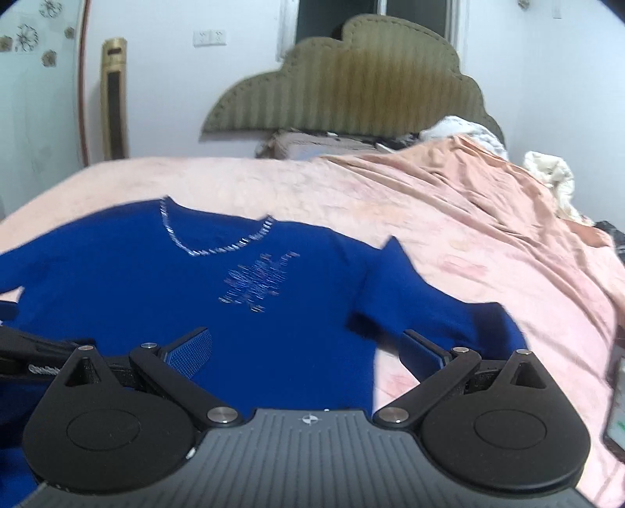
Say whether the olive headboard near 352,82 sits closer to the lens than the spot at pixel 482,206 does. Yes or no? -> no
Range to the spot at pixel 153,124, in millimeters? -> Looks like 1265 mm.
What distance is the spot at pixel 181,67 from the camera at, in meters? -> Its depth is about 1.14 m.
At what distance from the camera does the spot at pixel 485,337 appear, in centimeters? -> About 23 cm from the camera.
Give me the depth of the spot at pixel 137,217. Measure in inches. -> Roughly 16 in from the viewpoint.
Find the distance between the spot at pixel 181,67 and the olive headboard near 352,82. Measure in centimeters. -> 92 cm or so.
